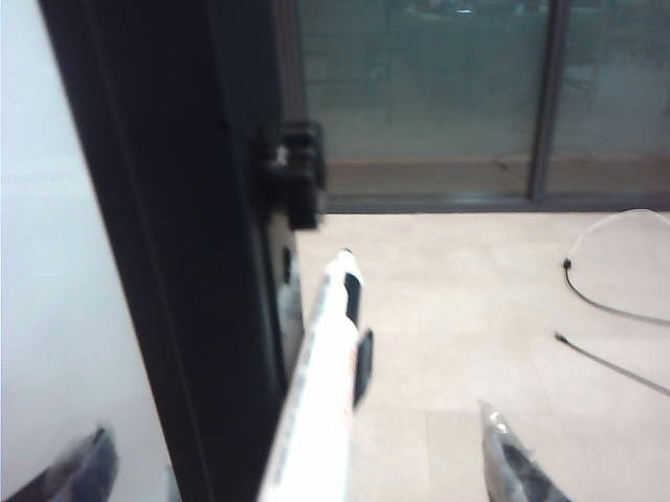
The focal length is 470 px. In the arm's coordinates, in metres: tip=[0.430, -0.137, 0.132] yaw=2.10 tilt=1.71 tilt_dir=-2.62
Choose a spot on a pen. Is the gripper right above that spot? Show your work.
Pen: pixel (319, 387)
Where the gripper would land: (296, 434)
Error right in the image ≈ 0.004 m
Error up in the image ≈ 0.011 m
Image right, in the arm's axes = (cos(yaw), sin(yaw)) = (cos(2.10), sin(2.10)) = (-0.505, 0.863)
Image up, in the arm's axes = (-sin(yaw), cos(yaw)) = (-0.863, -0.505)
Move = error right × image right + error up × image up = 0.004 × (-0.505, 0.863) + 0.011 × (-0.863, -0.505) = (-0.012, -0.002) m
Goal = tip + move = (0.430, -0.137) + (-0.012, -0.002) = (0.418, -0.139) m
Distance to move = √((-0.012)² + (-0.002)²) = 0.012 m
Lined up (within 0.02 m)? 0.012 < 0.02, so yes
